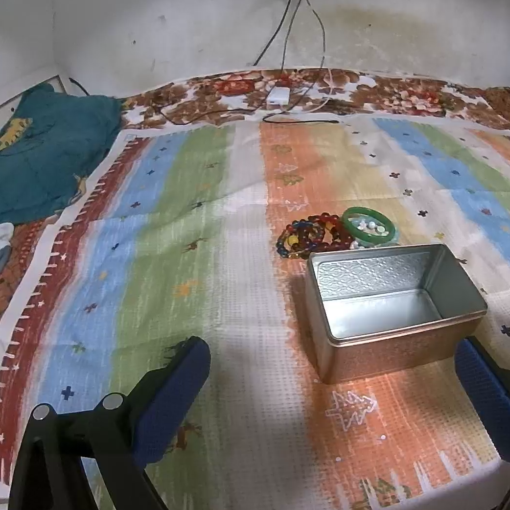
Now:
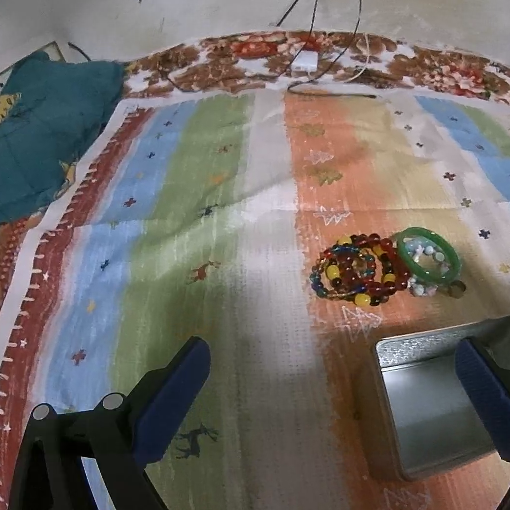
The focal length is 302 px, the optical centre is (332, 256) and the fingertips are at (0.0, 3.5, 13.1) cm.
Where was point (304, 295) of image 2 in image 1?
[270, 256]
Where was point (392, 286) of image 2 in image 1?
[338, 244]
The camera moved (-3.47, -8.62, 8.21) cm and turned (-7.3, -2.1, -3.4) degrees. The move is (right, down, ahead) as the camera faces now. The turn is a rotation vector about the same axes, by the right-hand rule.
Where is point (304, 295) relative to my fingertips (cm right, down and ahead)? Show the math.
Match in image 1: (270, 256)
Lens distortion: small
Corrected for the turn = (270, 256) rotated by (7.3, 2.1, 3.4) degrees = (282, 214)
Disparity in y = 214 − 295 = -81 px
Pixels from centre = 214 − 256 = -42 px
Depth = (focal length × move down − pixels from centre × move ahead) ÷ disparity = (302 × (-8.62) − (-42) × 8.21) ÷ (-81) = (-2603.24 − (-344.82)) ÷ (-81) = -2258.42 ÷ (-81) = 27.9 cm
Right of the camera = (x − centre x) × depth ÷ focal length = (304 − 332) × 27.9 ÷ 302 = -2.6 cm
Down from the camera = (y − centre y) × depth ÷ focal length = (295 − 256) × 27.9 ÷ 302 = 3.6 cm
Offset = (right, down, depth) − fingertips = (-2.6, 3.6, 27.9) − (0.0, 3.5, 13.1) = (-2.6, 0.1, 14.8) cm
Between the fingers? no
